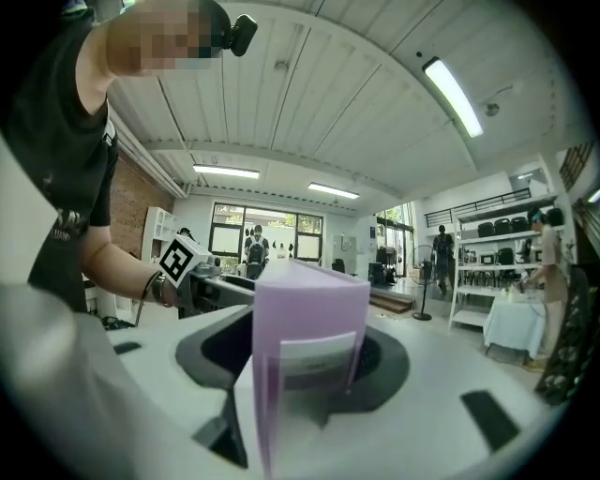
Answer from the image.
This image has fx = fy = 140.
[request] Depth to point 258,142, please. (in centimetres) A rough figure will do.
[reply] 199 cm
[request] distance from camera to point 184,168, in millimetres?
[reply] 2575 mm
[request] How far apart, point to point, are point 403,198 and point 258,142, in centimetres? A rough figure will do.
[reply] 365 cm
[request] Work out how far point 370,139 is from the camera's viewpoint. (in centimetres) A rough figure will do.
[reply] 170 cm
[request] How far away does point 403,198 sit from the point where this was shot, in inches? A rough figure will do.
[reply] 120 in
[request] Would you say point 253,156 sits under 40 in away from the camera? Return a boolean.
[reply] false
